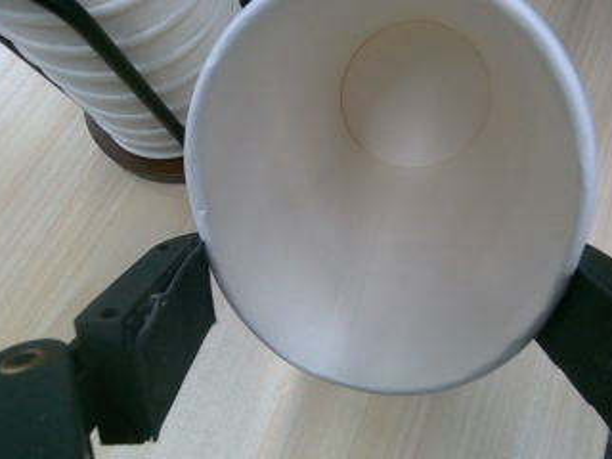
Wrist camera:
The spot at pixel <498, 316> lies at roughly 8.6 cm from the camera.
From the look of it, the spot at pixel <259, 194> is 10.1 cm from the camera.
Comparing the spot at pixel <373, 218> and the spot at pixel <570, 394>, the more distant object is the spot at pixel <570, 394>.
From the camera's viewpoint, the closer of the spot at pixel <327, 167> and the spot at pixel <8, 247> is the spot at pixel <327, 167>.
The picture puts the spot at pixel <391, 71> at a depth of 12.2 cm.
